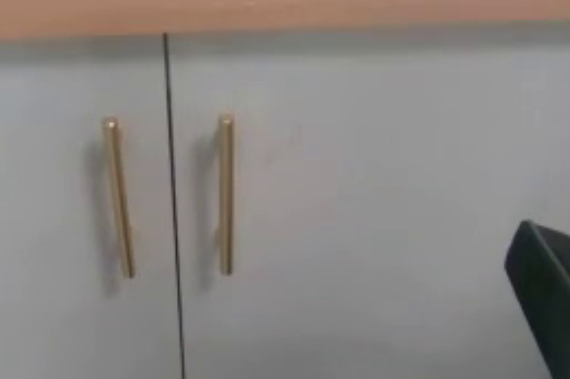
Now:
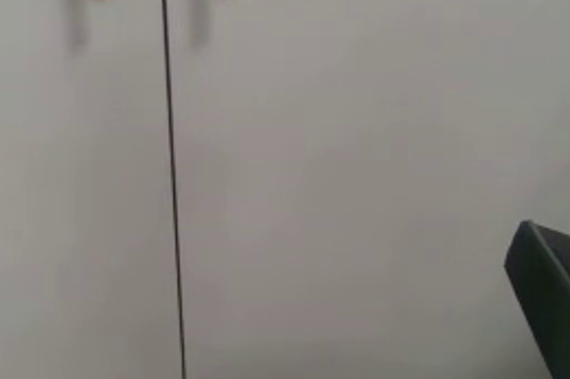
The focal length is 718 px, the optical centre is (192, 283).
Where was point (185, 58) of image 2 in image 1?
[192, 296]
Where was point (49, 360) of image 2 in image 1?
out of view
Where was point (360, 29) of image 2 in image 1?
[325, 276]
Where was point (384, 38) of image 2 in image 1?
[344, 281]
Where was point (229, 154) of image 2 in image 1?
[226, 351]
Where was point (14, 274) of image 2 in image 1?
out of view
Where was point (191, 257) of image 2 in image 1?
out of view
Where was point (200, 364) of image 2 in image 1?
out of view
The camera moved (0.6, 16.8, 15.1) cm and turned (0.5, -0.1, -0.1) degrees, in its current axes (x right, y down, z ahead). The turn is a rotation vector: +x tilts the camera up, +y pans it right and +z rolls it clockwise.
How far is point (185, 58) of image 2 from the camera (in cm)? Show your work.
Match in image 1: (192, 296)
Lens distortion: small
Without the rotation = (192, 296) rotated by (-0.5, 0.1, 0.1) degrees = (193, 302)
Parallax in y = 302 - 58 = 244 px
Pixels from centre = 302 - 283 = 19 px
Depth = (focal length * move down - pixels from centre * move ahead) / parallax = (718 * 16.8 - 19 * 15.1) / 244 = (12062.4 - 286.9) / 244 = 11775.5 / 244 = 48.3 cm
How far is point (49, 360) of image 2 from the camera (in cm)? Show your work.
Match in image 1: out of view, so can't triangulate
Estimated depth ≈ 68.6 cm
